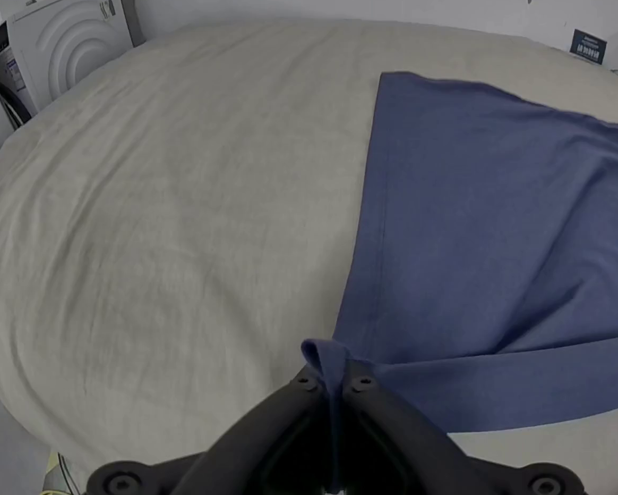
Operator: what depth is the surface at (551, 260) at
Robot: 18.5 cm.
Operator: Does the surface at (145, 195) or the surface at (137, 160) sit farther from the camera?
Robot: The surface at (137, 160).
Operator: how far away is the surface at (435, 15) from the surface at (551, 260)
Robot: 105.2 cm.
Operator: Guess how far the surface at (469, 261) is from the lens.
Robot: 19.4 cm.
Operator: Of the surface at (301, 224) and the surface at (435, 15), which is a longer way from the camera?
Robot: The surface at (435, 15).
Operator: From this vantage point, how far off is the surface at (263, 5)?
Robot: 89.1 cm.
